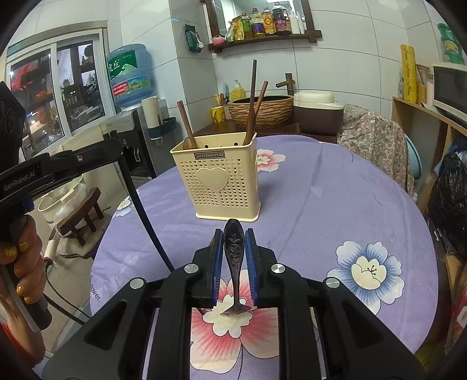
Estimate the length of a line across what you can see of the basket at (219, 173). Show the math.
Real span ≈ 16.7 cm
Edges: (212, 135), (218, 219)
Span in pixels = √((218 − 212)² + (219 − 135)²) = 84 px
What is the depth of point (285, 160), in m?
0.522
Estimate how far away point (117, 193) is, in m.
1.068
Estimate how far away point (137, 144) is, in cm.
88.2
